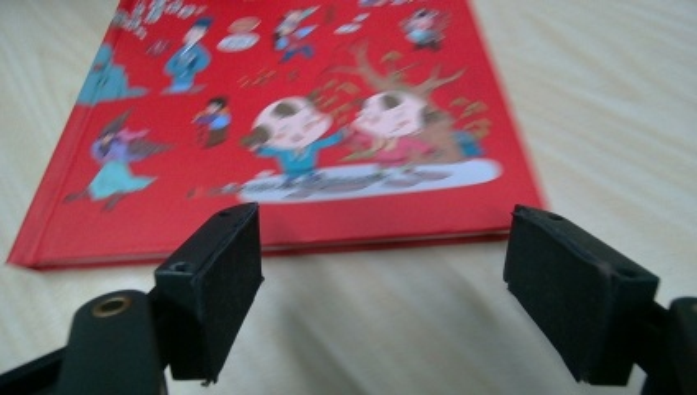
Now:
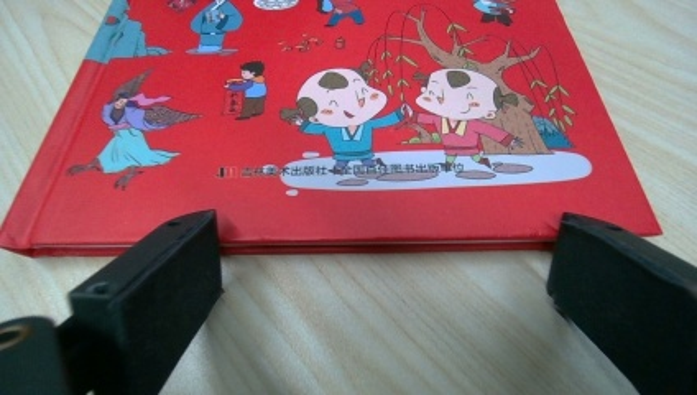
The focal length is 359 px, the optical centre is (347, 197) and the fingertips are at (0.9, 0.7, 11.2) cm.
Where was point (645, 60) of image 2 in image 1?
[552, 80]
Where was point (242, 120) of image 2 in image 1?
[208, 148]
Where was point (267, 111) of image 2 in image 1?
[229, 138]
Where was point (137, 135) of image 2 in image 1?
[121, 165]
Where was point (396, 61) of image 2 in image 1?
[339, 89]
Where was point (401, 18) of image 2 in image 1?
[345, 52]
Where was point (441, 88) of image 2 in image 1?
[376, 110]
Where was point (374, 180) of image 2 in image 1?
[316, 193]
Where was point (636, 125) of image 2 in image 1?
[537, 138]
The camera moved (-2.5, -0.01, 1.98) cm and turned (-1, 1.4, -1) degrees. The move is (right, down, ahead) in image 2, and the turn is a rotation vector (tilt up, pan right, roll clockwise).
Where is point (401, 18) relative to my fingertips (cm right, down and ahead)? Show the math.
In image 1: (345, 52)
Lens distortion: small
Corrected for the turn = (345, 52) rotated by (1, -1.4, 1) degrees = (339, 45)
Disparity in x = 339 - 401 = -62 px
Pixels from centre = 339 - 347 = -8 px
Depth = (focal length × move right - pixels from centre × move ahead) / disparity = (359 × (-2.5) - (-8) × 1.98) / (-62) = (-897.5 - (-15.84)) / (-62) = -881.66 / (-62) = 14.2 cm
Right of the camera = (x - centre x) × depth / focal length = (401 - 347) × 14.2 / 359 = 2.1 cm
Down from the camera = (y - centre y) × depth / focal length = (18 - 197) × 14.2 / 359 = -7.1 cm
Offset = (right, down, depth) - fingertips = (2.1, -7.1, 14.2) - (0.9, 0.7, 11.2) = (1.2, -7.8, 3.0) cm
Is that point where the fingertips would close? no
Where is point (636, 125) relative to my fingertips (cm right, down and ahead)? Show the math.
In image 1: (537, 138)
Lens distortion: small
Corrected for the turn = (537, 138) rotated by (1, -1.4, 1) degrees = (527, 136)
Disparity in x = 527 - 636 = -109 px
Pixels from centre = 527 - 347 = 180 px
Depth = (focal length × move right - pixels from centre × move ahead) / disparity = (359 × (-2.5) - 180 × 1.98) / (-109) = (-897.5 - 356.4) / (-109) = -1253.9 / (-109) = 11.5 cm
Right of the camera = (x - centre x) × depth / focal length = (636 - 347) × 11.5 / 359 = 9.3 cm
Down from the camera = (y - centre y) × depth / focal length = (125 - 197) × 11.5 / 359 = -2.3 cm
Offset = (right, down, depth) - fingertips = (9.3, -2.3, 11.5) - (0.9, 0.7, 11.2) = (8.4, -3.0, 0.3) cm
Is that point where the fingertips would close? no
